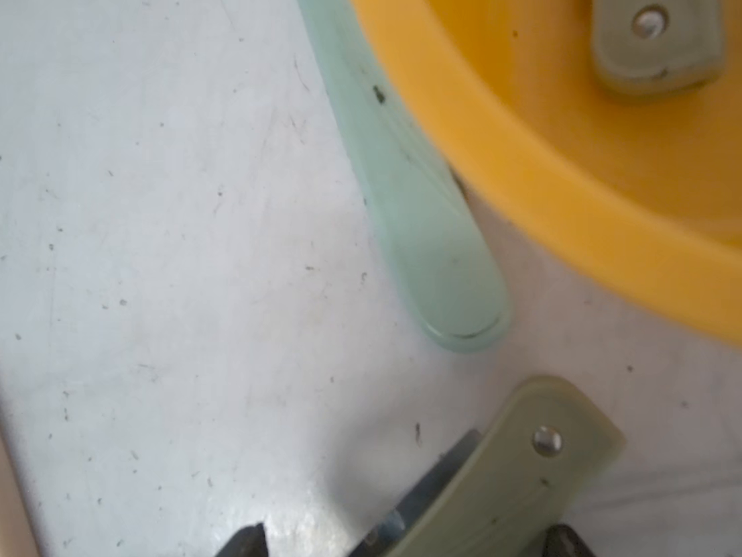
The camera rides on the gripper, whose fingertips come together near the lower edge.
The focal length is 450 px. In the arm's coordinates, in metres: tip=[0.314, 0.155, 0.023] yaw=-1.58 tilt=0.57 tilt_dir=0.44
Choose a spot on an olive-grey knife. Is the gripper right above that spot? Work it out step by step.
Olive-grey knife: pixel (447, 538)
Going straight down, the gripper lands at: (408, 550)
Gap right in the image ≈ 0.009 m
Gap up in the image ≈ 0.005 m
Image right, in the arm's axes = (cos(yaw), sin(yaw)) = (cos(-1.58), sin(-1.58)) = (-0.009, -1.000)
Image up, in the arm's axes = (-sin(yaw), cos(yaw)) = (1.000, -0.009)
Move = gap right · image right + gap up · image up = 0.009 · (-0.009, -1.000) + 0.005 · (1.000, -0.009) = (0.005, -0.009) m
Goal = tip + move = (0.314, 0.155) + (0.005, -0.009) = (0.319, 0.146) m
Length of the move = √(0.005² + (-0.009)²) = 0.010 m
Lined up (within 0.02 m)? 0.010 < 0.02, so yes
